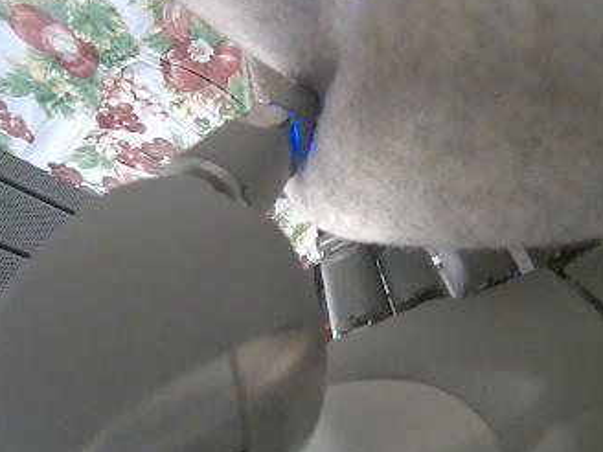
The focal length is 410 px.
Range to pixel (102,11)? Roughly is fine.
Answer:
roughly 21 inches
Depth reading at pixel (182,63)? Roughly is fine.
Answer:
roughly 23 inches
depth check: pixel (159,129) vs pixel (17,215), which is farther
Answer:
pixel (17,215)
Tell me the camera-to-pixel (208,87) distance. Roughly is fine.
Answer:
roughly 24 inches
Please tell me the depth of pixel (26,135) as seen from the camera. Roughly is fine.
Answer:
roughly 26 inches
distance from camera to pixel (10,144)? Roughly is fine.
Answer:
roughly 27 inches
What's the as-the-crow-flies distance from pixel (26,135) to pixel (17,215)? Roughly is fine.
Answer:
roughly 36 inches
